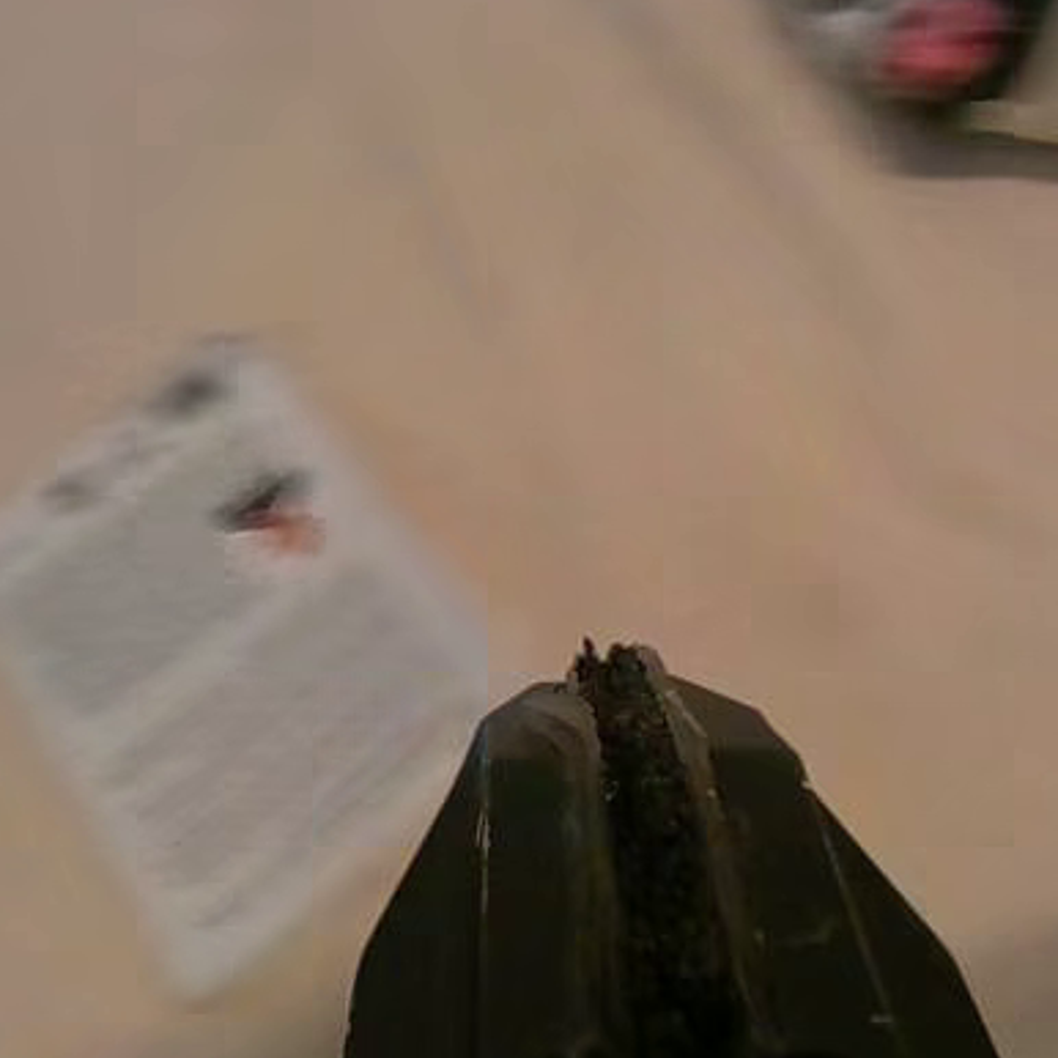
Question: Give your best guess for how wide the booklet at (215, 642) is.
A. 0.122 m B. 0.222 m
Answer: A.

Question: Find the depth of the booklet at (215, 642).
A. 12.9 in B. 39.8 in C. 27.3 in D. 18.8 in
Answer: A.

